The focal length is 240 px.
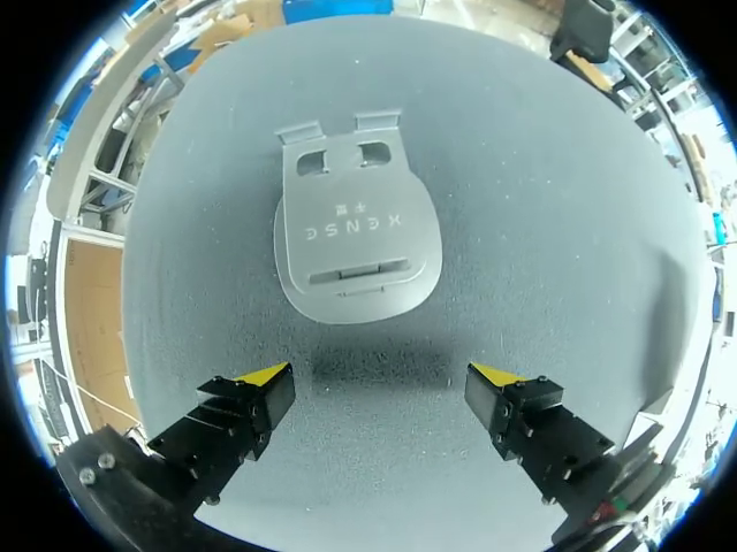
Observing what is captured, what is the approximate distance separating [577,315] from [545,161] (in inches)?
4.37

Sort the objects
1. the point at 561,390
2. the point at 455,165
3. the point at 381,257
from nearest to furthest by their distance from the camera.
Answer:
the point at 561,390, the point at 381,257, the point at 455,165

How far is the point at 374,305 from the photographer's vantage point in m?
0.119

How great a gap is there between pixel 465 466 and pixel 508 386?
0.094 m

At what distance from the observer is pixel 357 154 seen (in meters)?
0.102

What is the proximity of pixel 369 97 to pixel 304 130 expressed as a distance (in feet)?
0.221

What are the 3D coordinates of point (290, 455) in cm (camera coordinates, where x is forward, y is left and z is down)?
(11.4, 5.4, 10.5)

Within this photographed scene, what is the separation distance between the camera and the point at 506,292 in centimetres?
12.2

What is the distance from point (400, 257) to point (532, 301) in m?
0.088

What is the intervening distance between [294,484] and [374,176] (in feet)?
0.627

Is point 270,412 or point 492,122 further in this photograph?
point 492,122

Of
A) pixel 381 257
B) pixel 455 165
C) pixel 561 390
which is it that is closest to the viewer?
pixel 561 390

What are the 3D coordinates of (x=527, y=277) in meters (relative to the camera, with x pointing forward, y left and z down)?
(0.123, -0.087, -0.004)

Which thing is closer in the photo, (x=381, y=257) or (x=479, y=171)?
(x=381, y=257)

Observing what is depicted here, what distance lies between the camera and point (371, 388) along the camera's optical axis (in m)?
0.118

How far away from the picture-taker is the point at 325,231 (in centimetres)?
9.9

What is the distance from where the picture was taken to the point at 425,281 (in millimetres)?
120

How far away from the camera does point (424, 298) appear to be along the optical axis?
0.119 metres

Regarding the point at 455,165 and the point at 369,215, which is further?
the point at 455,165

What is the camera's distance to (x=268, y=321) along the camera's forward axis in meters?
0.117

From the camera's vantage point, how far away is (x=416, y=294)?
0.119m

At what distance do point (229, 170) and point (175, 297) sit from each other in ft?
0.288

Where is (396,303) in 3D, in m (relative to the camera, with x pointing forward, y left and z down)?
(0.119, -0.009, 0.009)
